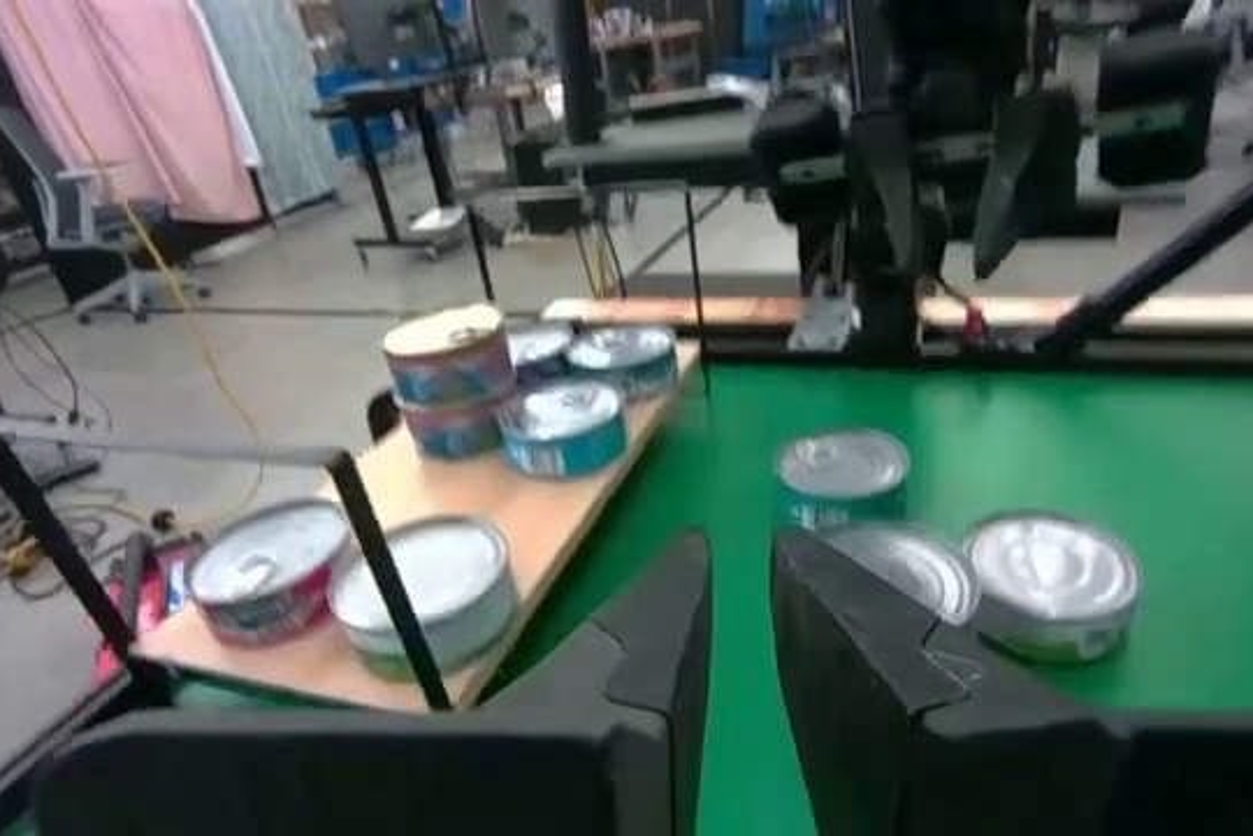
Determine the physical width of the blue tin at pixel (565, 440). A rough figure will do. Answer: 8 centimetres
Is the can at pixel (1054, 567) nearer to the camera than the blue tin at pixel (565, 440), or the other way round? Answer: the can
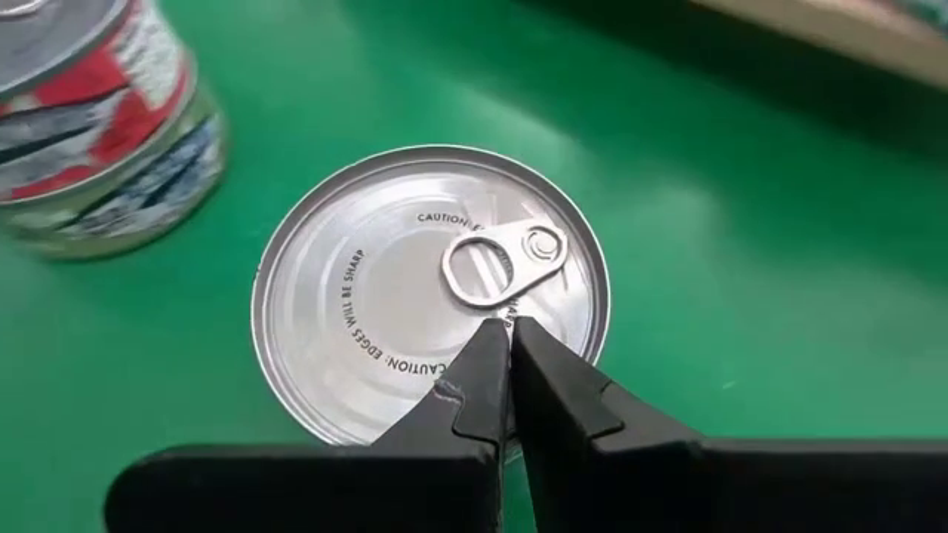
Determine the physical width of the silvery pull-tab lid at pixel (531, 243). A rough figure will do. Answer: 2 centimetres
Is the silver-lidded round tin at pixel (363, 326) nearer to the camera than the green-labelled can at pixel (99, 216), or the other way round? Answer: the silver-lidded round tin
